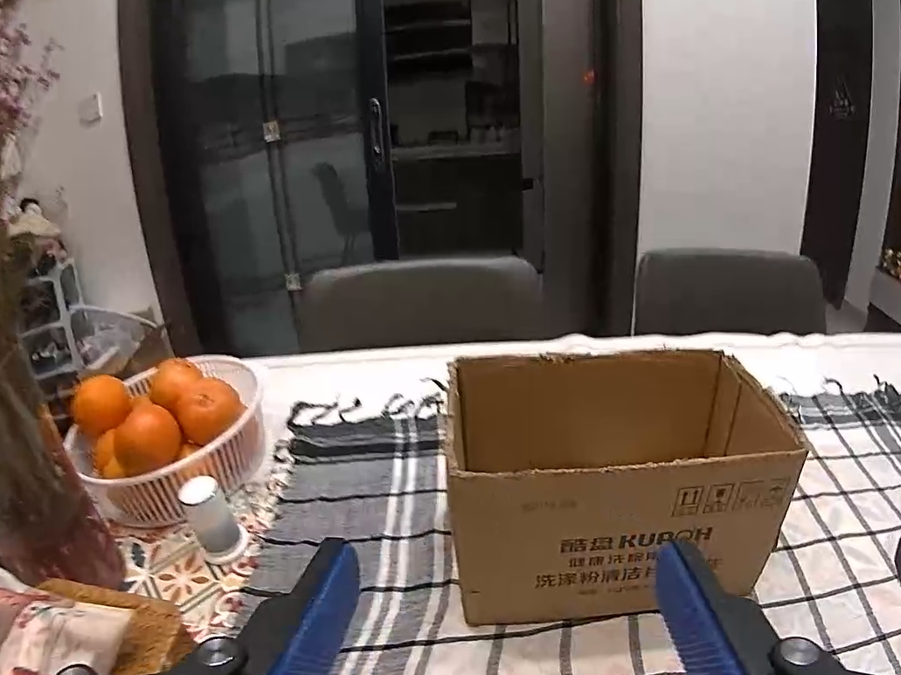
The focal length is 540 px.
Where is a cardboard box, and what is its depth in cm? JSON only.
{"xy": [530, 518], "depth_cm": 31.8}
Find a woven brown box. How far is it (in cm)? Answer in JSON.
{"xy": [155, 637], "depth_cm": 25.6}
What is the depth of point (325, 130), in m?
1.395
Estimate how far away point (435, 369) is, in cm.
72.6
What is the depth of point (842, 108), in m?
2.425
